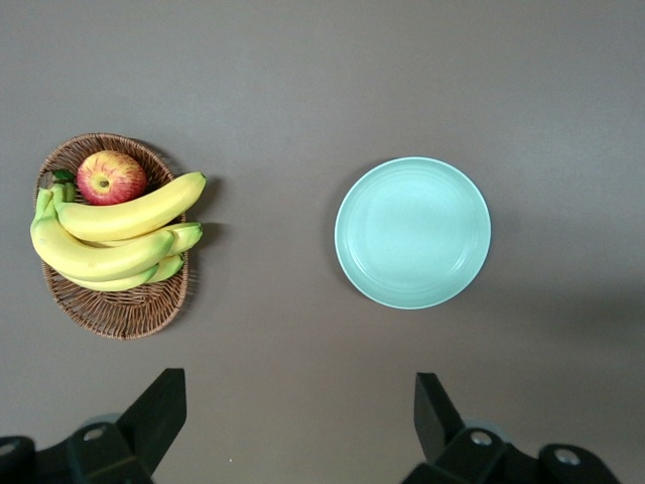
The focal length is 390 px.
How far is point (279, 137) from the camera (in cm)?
50.9
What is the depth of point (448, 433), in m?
0.113
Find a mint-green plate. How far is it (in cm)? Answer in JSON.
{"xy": [413, 234], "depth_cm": 52.1}
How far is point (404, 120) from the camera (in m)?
0.496
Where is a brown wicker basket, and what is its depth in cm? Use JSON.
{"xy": [133, 313], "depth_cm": 55.8}
